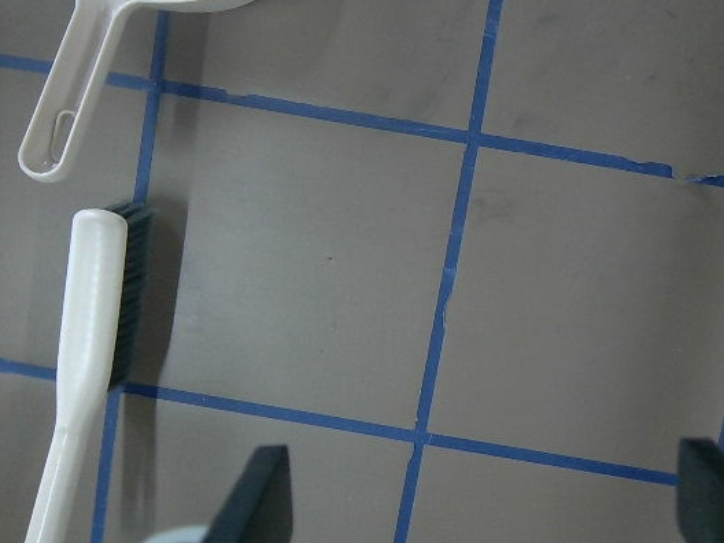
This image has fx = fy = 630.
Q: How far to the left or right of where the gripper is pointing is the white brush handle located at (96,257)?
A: 24.6 cm to the left
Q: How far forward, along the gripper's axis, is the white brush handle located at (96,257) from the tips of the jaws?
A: 28.1 cm
